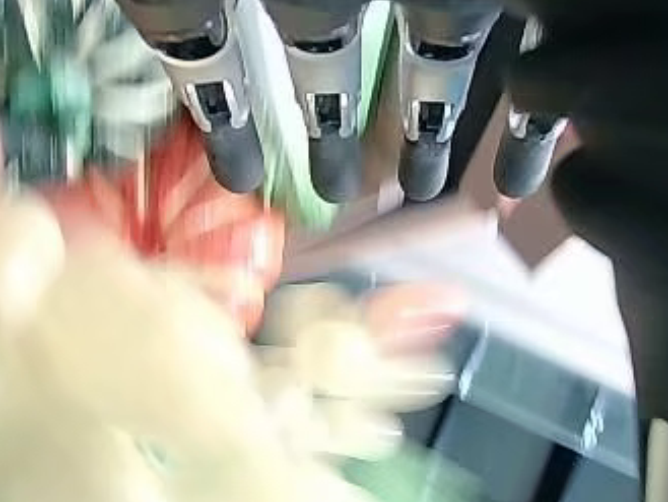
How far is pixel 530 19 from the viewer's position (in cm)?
6.1

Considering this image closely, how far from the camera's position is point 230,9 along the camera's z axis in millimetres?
126

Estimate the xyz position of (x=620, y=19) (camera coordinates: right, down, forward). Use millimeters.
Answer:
(23, -18, 52)

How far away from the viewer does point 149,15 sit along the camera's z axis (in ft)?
0.365

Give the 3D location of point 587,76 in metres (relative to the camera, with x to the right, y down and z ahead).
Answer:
(0.022, -0.015, 0.056)

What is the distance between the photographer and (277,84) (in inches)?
16.52

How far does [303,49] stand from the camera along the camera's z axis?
135mm

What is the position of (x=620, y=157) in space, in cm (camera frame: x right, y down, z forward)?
(2.6, -0.8, 5.8)

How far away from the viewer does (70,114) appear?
0.358 meters

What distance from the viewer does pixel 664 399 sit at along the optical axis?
0.068m

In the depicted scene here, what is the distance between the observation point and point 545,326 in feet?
2.771

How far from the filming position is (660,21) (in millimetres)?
50
